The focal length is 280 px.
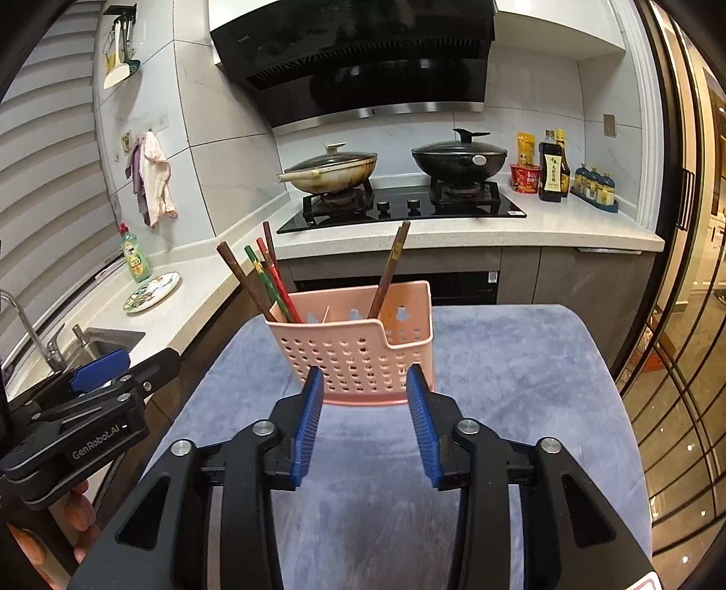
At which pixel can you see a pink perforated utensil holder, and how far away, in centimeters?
(363, 359), 31.4 centimeters

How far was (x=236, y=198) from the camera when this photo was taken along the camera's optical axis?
0.85m

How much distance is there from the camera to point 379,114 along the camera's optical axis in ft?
3.06

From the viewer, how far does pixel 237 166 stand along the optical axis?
0.84m

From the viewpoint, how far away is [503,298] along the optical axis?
0.75m

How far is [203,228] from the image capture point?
2.457 feet

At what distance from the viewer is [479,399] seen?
33.1 centimetres

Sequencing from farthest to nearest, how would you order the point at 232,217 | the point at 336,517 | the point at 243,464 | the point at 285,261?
the point at 232,217 → the point at 285,261 → the point at 336,517 → the point at 243,464

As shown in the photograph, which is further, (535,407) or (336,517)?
(535,407)

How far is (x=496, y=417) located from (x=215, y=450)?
326mm

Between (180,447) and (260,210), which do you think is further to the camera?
(260,210)

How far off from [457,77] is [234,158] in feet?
2.81

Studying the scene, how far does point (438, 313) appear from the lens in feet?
1.61

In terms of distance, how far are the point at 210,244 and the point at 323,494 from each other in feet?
2.55

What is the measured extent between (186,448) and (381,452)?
10.95 inches

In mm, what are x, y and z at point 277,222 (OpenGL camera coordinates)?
(-317, 303, -963)

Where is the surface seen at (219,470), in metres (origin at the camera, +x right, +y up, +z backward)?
(-0.043, -0.049, -0.065)

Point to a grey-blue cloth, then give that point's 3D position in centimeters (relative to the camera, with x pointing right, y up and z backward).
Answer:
(522, 386), at (21.5, -11.0, -32.9)

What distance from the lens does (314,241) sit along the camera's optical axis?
72.3cm
